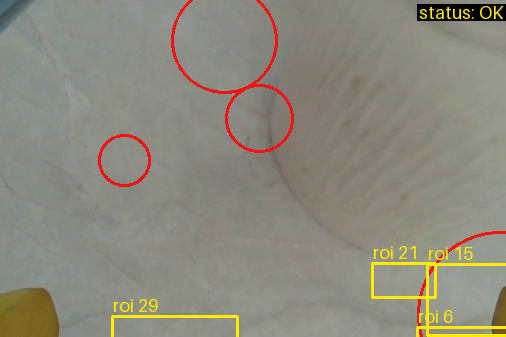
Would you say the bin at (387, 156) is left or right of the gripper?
right

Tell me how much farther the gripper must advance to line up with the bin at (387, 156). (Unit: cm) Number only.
14.1

